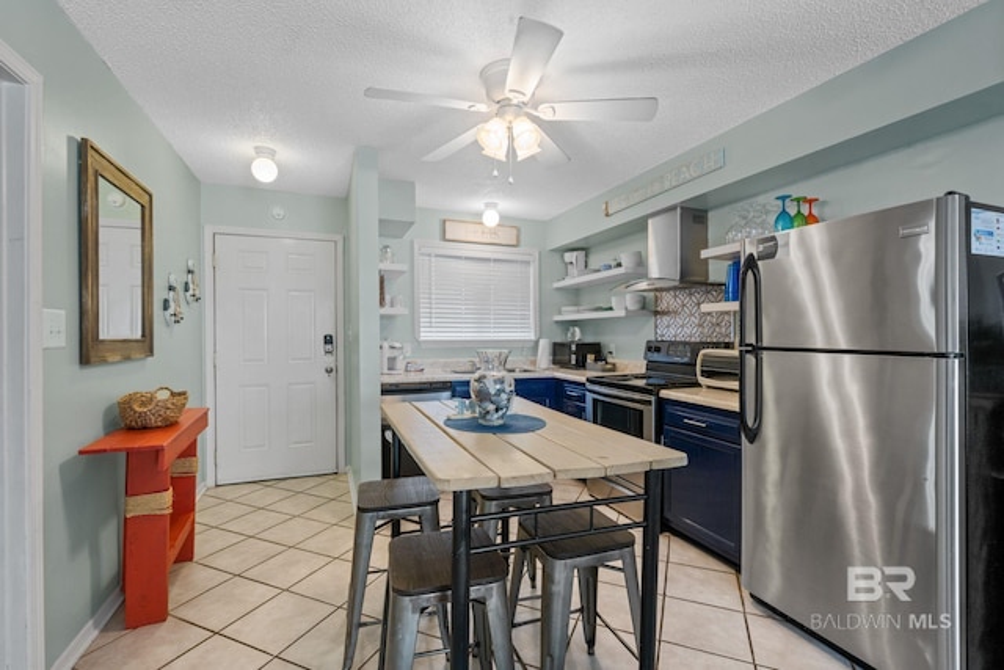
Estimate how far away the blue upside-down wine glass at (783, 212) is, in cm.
261.5
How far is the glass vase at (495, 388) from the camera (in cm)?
182.3
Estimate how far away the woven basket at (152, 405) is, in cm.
219.5
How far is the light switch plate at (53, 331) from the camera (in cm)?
172.0
